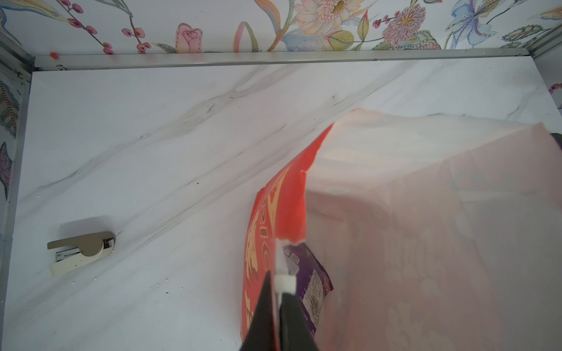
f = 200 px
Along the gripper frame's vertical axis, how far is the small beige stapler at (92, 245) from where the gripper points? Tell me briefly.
It's 10.3 centimeters down.
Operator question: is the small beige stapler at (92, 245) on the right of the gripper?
no
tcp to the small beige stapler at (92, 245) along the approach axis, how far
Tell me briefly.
12.0 centimeters along the approach axis.
